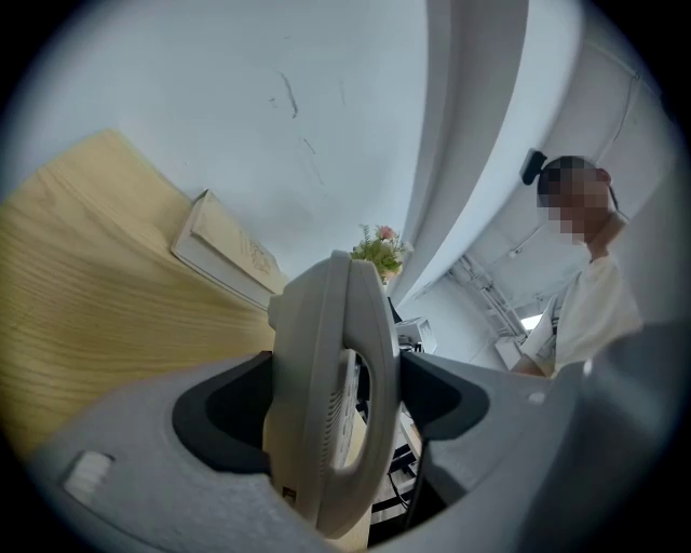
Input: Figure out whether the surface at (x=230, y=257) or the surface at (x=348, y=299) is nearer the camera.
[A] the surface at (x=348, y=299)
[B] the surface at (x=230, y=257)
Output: A
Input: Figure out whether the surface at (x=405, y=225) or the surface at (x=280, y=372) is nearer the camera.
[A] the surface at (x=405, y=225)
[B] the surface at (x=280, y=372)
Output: B
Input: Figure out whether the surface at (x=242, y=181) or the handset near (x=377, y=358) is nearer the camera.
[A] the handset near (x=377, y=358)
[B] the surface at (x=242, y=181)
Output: A
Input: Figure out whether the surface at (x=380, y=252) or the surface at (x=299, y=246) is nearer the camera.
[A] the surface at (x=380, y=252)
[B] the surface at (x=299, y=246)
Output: A
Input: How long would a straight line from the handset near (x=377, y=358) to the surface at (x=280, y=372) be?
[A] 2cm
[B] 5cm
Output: B
